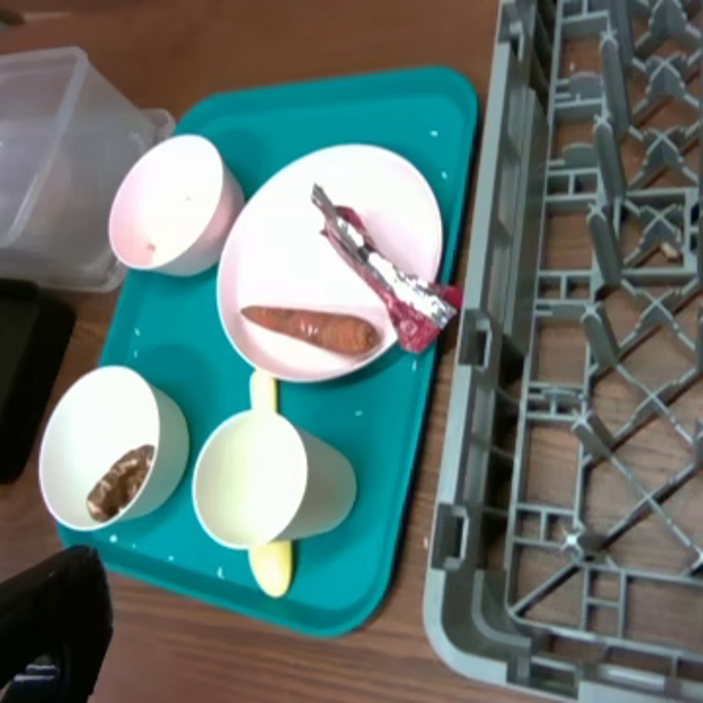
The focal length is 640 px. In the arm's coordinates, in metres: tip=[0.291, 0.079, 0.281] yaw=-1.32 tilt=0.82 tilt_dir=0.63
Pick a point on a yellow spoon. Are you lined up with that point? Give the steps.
Yellow spoon: pixel (272, 573)
Going straight down, the gripper lands at: (600, 564)
Error right in the image ≈ -0.211 m
Error up in the image ≈ -0.008 m
Image right, in the arm's axes = (cos(yaw), sin(yaw)) = (cos(-1.32), sin(-1.32)) = (0.248, -0.969)
Image up, in the arm's axes = (-sin(yaw), cos(yaw)) = (0.969, 0.248)
Move = error right × image right + error up × image up = -0.211 × (0.248, -0.969) + (-0.008) × (0.969, 0.248) = (-0.060, 0.202) m
Goal = tip + move = (0.291, 0.079) + (-0.060, 0.202) = (0.231, 0.281) m
Distance to move = √((-0.060)² + 0.202²) = 0.211 m
Lined up (within 0.02 m)? 0.211 ≥ 0.02, so no
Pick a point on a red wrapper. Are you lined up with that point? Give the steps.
Red wrapper: pixel (420, 301)
Going straight down, the gripper lands at: (600, 564)
Error right in the image ≈ -0.094 m
Error up in the image ≈ 0.156 m
Image right, in the arm's axes = (cos(yaw), sin(yaw)) = (cos(-1.32), sin(-1.32)) = (0.248, -0.969)
Image up, in the arm's axes = (-sin(yaw), cos(yaw)) = (0.969, 0.248)
Move = error right × image right + error up × image up = -0.094 × (0.248, -0.969) + 0.156 × (0.969, 0.248) = (0.128, 0.130) m
Goal = tip + move = (0.291, 0.079) + (0.128, 0.130) = (0.419, 0.209) m
Distance to move = √(0.128² + 0.130²) = 0.182 m
Lined up (within 0.02 m)? 0.182 ≥ 0.02, so no
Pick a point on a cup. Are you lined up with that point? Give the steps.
Cup: pixel (272, 477)
Going straight down, the gripper lands at: (600, 564)
Error right in the image ≈ -0.176 m
Error up in the image ≈ 0.047 m
Image right, in the arm's axes = (cos(yaw), sin(yaw)) = (cos(-1.32), sin(-1.32)) = (0.248, -0.969)
Image up, in the arm's axes = (-sin(yaw), cos(yaw)) = (0.969, 0.248)
Move = error right × image right + error up × image up = -0.176 × (0.248, -0.969) + 0.047 × (0.969, 0.248) = (0.002, 0.182) m
Goal = tip + move = (0.291, 0.079) + (0.002, 0.182) = (0.293, 0.261) m
Distance to move = √(0.002² + 0.182²) = 0.182 m
Lined up (within 0.02 m)? 0.182 ≥ 0.02, so no
